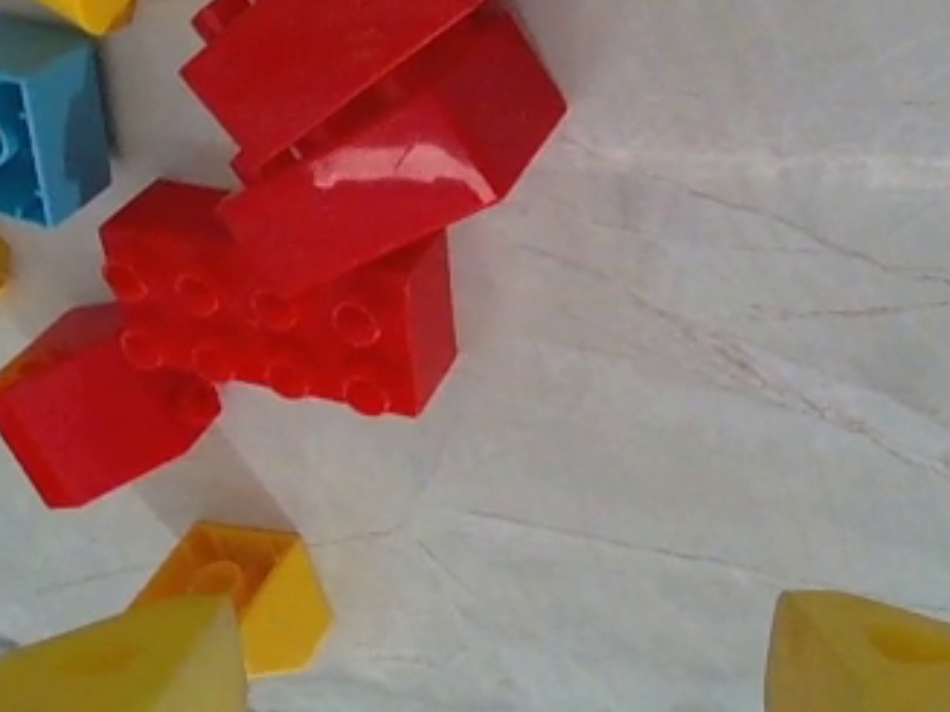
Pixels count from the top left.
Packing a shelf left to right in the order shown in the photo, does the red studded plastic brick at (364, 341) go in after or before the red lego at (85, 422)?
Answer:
after
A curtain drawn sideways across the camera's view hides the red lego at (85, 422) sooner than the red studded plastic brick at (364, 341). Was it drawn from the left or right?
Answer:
left
